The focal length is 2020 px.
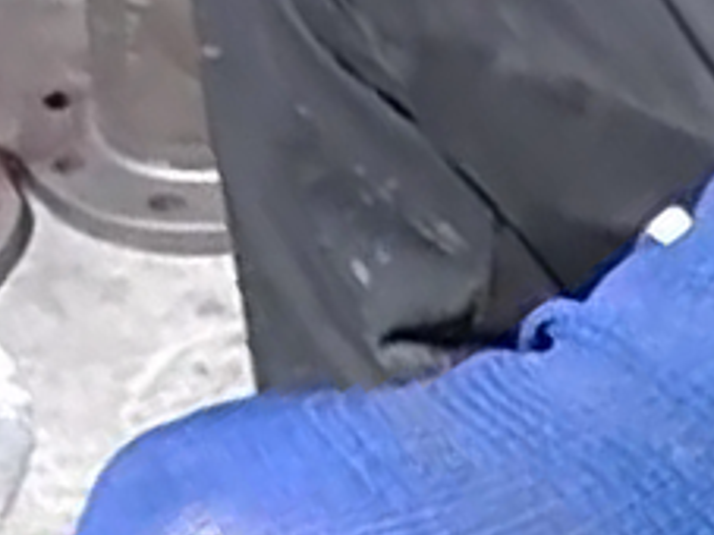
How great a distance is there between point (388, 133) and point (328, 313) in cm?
5.9

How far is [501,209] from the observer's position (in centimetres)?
49.1

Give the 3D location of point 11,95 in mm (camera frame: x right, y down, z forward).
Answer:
(-198, -99, 1154)

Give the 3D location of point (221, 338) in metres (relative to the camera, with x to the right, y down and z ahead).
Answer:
(-0.064, 0.034, 0.971)

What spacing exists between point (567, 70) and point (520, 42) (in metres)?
0.013

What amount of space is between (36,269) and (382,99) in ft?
1.792

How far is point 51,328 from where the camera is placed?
973 mm

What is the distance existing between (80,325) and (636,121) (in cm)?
55.5

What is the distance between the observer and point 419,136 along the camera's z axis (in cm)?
49.4

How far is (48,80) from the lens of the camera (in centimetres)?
116.0

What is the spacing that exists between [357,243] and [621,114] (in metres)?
0.083

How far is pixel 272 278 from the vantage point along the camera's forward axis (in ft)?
1.814

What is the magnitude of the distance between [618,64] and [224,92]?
13.5 cm

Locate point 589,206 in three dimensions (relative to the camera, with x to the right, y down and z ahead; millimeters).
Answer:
(53, -14, 474)

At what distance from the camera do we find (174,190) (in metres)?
1.035

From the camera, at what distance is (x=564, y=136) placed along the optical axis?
47.4 cm

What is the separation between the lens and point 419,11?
476mm

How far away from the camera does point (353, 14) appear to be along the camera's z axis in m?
0.481
